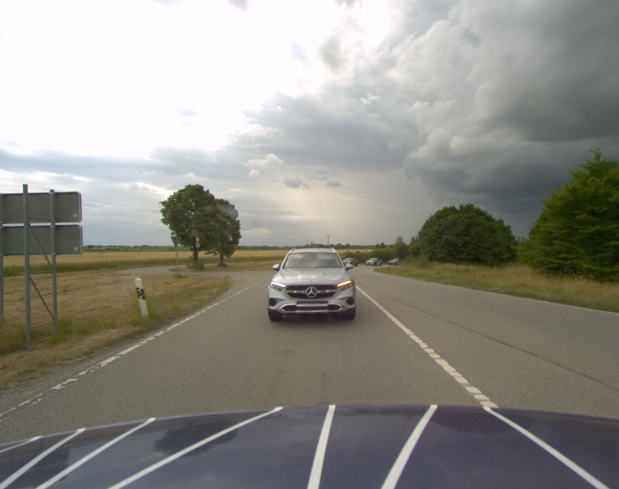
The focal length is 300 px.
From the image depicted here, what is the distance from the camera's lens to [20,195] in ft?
18.8

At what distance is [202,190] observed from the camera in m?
30.8

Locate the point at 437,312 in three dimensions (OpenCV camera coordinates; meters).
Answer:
(3.47, 1.84, 7.75)

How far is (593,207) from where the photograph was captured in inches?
543

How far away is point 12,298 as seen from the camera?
1302 centimetres

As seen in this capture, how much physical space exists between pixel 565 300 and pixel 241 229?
33.5 metres

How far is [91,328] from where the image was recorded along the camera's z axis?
7102mm

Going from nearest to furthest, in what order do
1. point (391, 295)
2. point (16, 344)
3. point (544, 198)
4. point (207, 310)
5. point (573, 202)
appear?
point (16, 344) → point (207, 310) → point (391, 295) → point (573, 202) → point (544, 198)

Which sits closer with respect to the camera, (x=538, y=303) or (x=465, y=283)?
(x=538, y=303)

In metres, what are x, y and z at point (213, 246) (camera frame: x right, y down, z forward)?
(-9.88, 0.25, 32.39)

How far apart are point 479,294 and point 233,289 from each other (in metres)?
10.7

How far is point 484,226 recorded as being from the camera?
31.2 meters

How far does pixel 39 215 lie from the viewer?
20.9 ft

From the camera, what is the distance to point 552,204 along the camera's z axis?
15239 millimetres

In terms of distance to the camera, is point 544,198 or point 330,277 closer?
point 330,277

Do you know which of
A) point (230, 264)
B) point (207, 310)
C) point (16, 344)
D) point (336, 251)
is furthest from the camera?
point (336, 251)

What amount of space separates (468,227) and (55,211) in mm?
33919

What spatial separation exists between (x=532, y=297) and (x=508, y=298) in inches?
31.0

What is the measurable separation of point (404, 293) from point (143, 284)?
1372cm

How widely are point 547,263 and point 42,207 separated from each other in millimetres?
19896

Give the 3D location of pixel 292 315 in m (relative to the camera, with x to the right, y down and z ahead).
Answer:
(-0.31, 1.39, 5.84)

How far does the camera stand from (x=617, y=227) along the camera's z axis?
12816 mm
